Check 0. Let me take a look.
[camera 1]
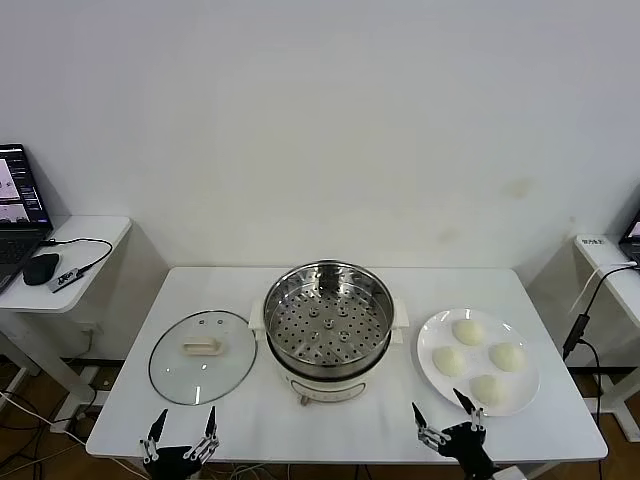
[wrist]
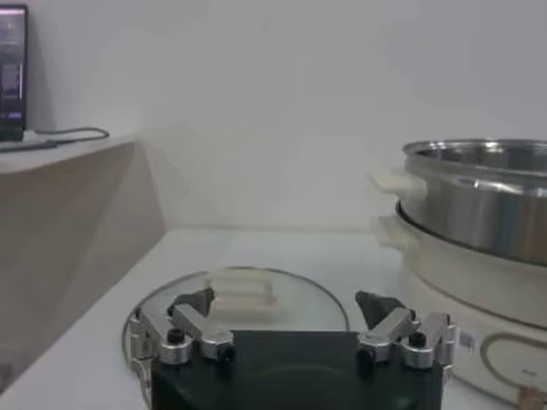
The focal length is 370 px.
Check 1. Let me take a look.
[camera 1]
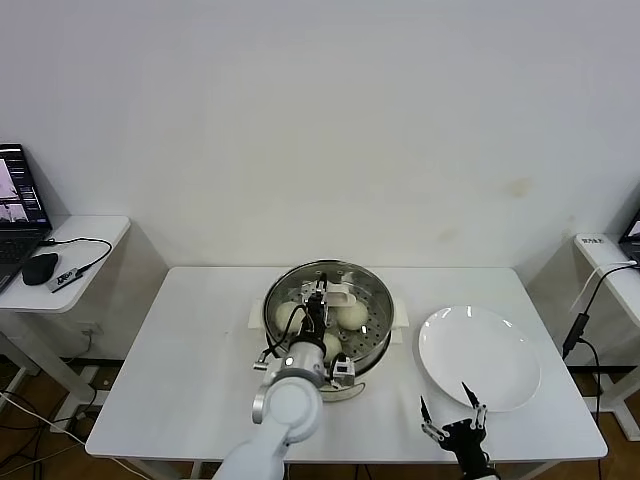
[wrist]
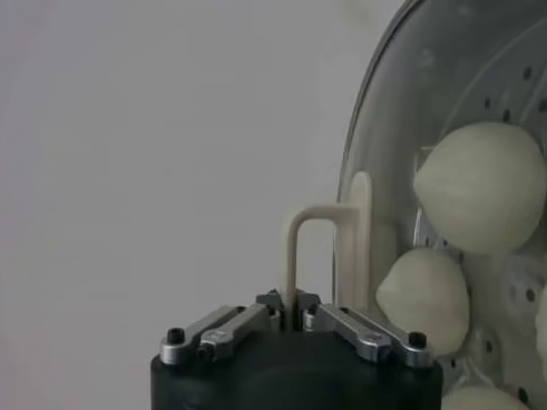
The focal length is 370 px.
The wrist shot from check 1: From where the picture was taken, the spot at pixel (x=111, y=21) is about 54.1 cm away.
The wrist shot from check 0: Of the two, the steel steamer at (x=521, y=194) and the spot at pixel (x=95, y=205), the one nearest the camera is the steel steamer at (x=521, y=194).
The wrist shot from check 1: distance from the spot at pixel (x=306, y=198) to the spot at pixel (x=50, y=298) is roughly 38.9 cm
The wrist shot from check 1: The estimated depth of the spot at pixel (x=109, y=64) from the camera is 53.6 cm.
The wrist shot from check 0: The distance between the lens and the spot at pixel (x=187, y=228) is 79.2 cm.
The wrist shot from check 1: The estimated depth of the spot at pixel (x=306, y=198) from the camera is 52.6 cm.
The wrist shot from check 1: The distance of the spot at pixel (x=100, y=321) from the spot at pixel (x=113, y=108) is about 30.4 cm.
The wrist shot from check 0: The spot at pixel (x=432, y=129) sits 69.9 cm from the camera.
